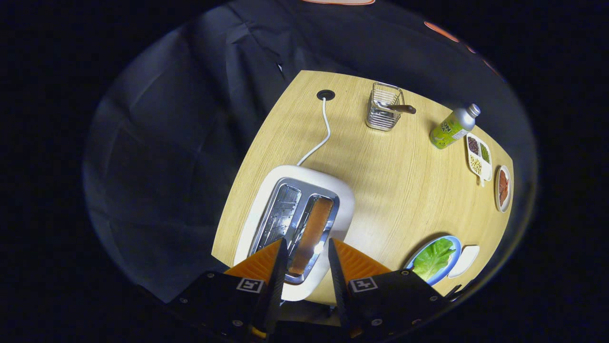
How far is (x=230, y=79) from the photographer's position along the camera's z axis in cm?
52.3

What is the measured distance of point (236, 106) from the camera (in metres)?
0.65

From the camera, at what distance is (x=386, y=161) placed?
1.157ft

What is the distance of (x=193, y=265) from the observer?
0.45 meters

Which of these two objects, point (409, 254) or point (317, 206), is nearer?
point (317, 206)

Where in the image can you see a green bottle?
(452, 127)

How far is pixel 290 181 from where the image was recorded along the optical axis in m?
0.21

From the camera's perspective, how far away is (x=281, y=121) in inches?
17.36

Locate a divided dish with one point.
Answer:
(478,158)

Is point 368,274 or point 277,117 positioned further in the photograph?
point 277,117

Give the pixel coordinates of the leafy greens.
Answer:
[434, 259]

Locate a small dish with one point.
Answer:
(503, 188)

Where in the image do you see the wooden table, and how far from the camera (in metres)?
[395, 186], 0.334 metres

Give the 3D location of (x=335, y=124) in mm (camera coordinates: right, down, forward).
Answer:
(73, -169, 404)

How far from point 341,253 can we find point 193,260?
2.451ft

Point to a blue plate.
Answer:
[454,240]

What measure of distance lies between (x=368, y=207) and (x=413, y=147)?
0.736 ft

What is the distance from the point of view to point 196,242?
504 millimetres

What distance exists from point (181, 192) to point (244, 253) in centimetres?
47.8

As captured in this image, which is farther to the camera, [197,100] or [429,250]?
[197,100]

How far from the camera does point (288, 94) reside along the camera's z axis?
466mm

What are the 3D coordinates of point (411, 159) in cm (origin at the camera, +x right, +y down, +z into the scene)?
(26.5, -5.3, 33.8)

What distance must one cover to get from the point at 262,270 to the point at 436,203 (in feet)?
1.36
